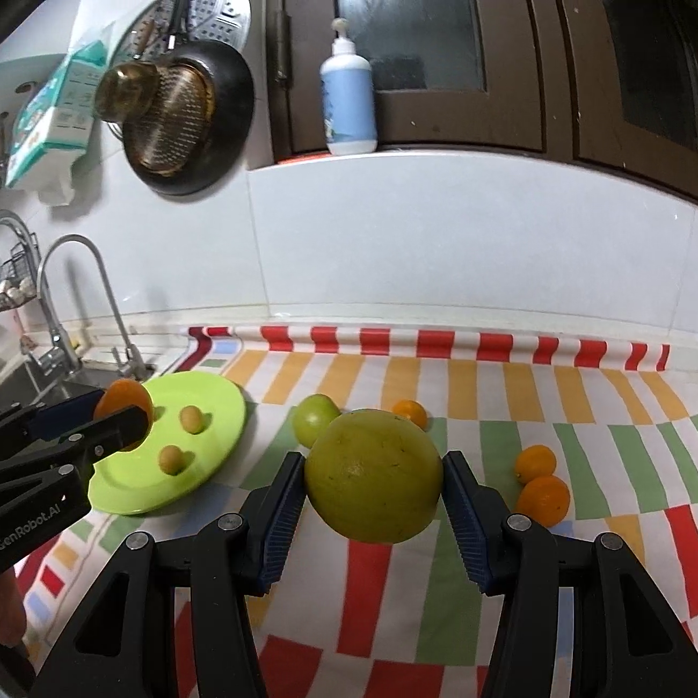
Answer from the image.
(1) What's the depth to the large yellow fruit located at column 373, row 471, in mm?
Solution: 98 millimeters
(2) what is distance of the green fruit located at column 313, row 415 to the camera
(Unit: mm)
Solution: 276 millimeters
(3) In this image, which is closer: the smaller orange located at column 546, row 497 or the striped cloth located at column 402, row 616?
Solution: the striped cloth
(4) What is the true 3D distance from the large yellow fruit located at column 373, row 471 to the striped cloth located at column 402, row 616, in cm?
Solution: 14.2 centimeters
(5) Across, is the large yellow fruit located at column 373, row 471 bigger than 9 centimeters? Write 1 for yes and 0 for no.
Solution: 0
